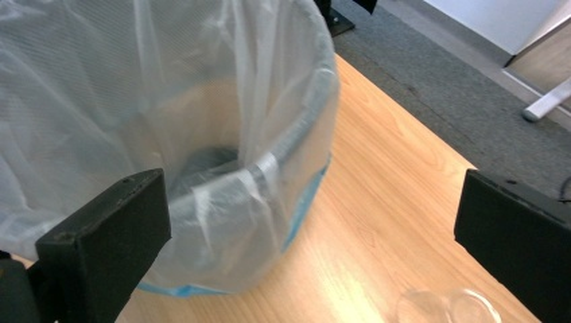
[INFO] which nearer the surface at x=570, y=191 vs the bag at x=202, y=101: the bag at x=202, y=101
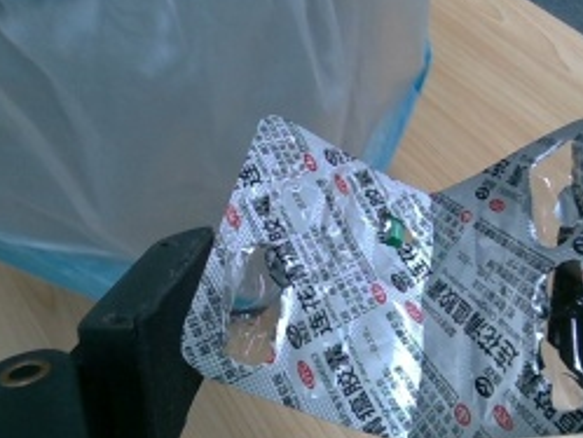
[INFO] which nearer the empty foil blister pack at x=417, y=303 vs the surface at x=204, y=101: the empty foil blister pack at x=417, y=303
